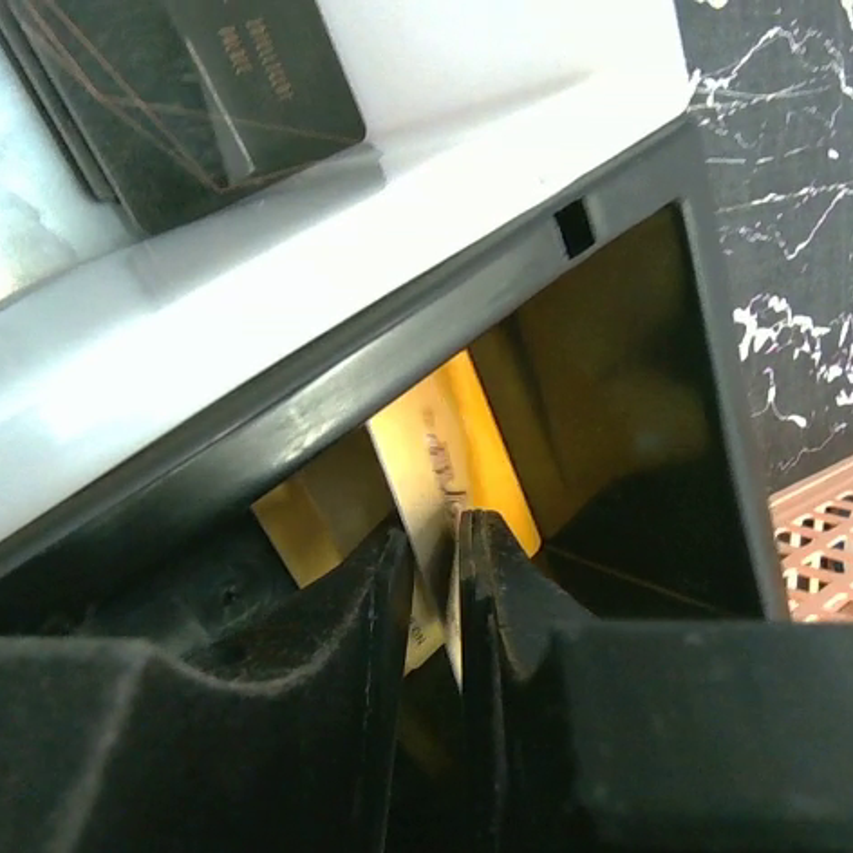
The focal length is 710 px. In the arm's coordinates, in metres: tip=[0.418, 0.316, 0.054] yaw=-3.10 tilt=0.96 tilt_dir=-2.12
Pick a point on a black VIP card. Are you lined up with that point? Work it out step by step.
Black VIP card: at (203, 100)
Spot straight below the gripper: (435, 520)
Offset right in the image ~ -0.038 m
Offset up in the image ~ 0.081 m
Image right, in the arm's axes = (cos(yaw), sin(yaw)) = (cos(-3.10), sin(-3.10)) = (-0.999, -0.042)
Image up, in the arm's axes = (-sin(yaw), cos(yaw)) = (0.042, -0.999)
Move = offset right * image right + offset up * image up = -0.038 * (-0.999, -0.042) + 0.081 * (0.042, -0.999) = (0.041, -0.079) m
Target = tip + move = (0.418, 0.316) + (0.041, -0.079) = (0.459, 0.237) m
Distance to move = sqrt(0.041**2 + (-0.079)**2) = 0.089 m
Lined up (within 0.02 m)? 0.089 >= 0.02, so no
